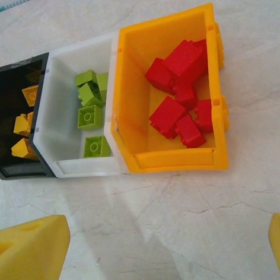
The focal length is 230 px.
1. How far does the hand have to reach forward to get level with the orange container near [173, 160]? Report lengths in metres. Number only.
0.157
